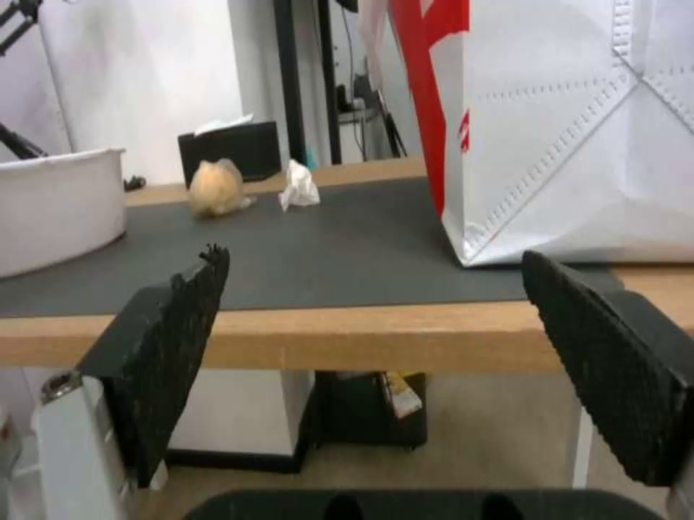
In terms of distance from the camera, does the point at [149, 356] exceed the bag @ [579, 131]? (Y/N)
N

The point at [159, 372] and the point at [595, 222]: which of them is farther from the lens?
the point at [595, 222]

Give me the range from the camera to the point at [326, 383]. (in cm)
138.5 centimeters

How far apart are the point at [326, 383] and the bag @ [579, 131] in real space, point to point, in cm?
125.5 centimeters

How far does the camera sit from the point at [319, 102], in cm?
142.2 centimeters

